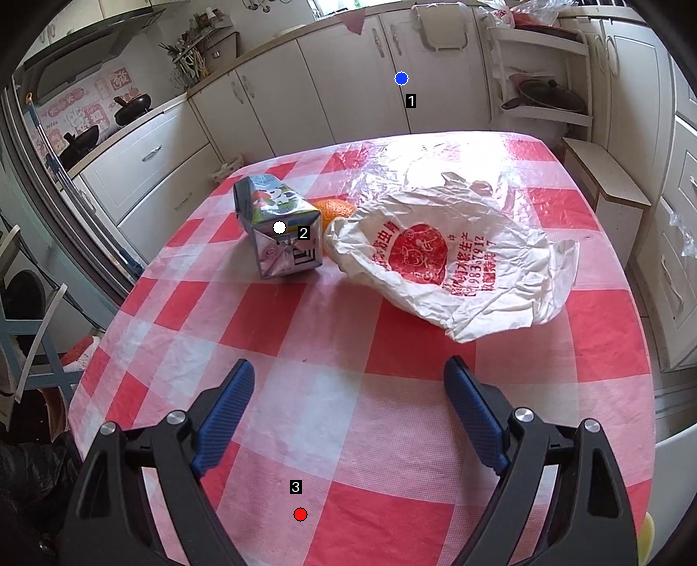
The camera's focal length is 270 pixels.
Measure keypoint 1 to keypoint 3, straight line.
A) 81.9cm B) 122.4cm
B)
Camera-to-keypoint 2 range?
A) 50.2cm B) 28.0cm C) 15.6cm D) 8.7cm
C)
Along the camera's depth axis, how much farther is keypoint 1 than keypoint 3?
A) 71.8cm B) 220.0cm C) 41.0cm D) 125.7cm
A)
